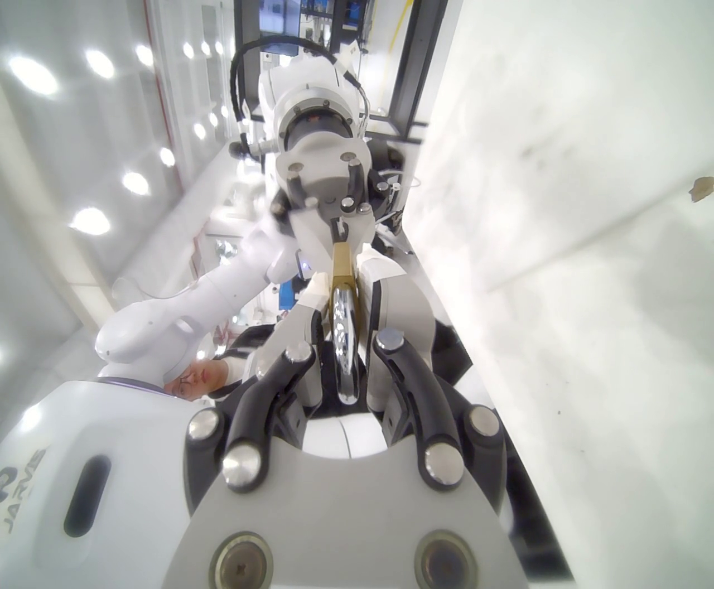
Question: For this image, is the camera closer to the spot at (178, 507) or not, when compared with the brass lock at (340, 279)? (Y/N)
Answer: N

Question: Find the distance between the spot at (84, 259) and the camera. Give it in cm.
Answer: approx. 274.8cm

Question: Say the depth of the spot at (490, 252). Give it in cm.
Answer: approx. 30.2cm

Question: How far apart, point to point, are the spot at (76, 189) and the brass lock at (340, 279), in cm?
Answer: approx. 399.7cm

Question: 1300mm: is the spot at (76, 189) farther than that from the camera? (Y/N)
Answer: Y

